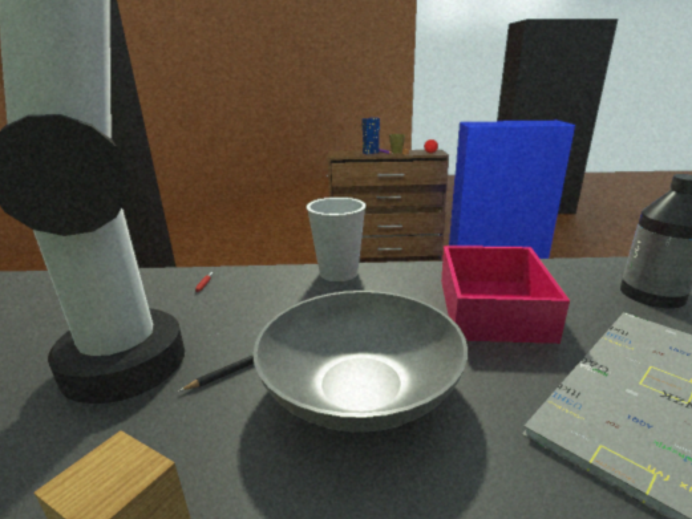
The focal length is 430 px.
does the camera sit more than 12 inches from the bowl near [360, 360]
Format: JSON
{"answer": true}
The bottle near [670, 244] or the tray near [502, 282]: which one is farther away from the camera? Format: JSON
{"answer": "tray"}
how far away is the cup near [336, 236] from the camera in this shot
I need it in inches. Format: JSON
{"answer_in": 20.3}
How far is pixel [566, 461] from me, looking through this camera (inches)? Format: JSON
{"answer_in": 11.3}
Of pixel [444, 329] and pixel [112, 518], which lies nearer to the camera? Format: JSON
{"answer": "pixel [112, 518]"}
What is the Euclidean distance between the cup near [336, 236] and the tray near [502, 282] (inches)? Format: JSON
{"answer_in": 8.4}
